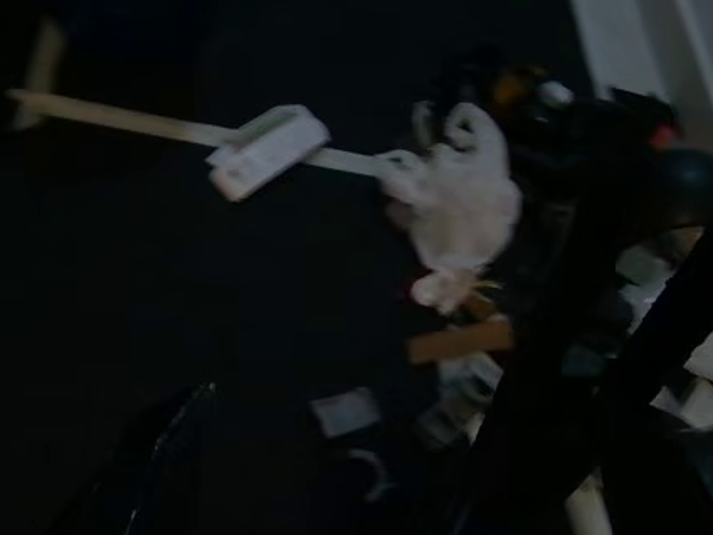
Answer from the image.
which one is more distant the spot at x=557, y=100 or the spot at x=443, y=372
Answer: The spot at x=557, y=100
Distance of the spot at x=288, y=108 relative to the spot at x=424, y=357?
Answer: 35.9 cm
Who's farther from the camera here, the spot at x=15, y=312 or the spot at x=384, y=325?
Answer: The spot at x=384, y=325
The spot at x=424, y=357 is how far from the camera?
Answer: 75.6 cm
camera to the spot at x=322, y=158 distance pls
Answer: 86.3 cm
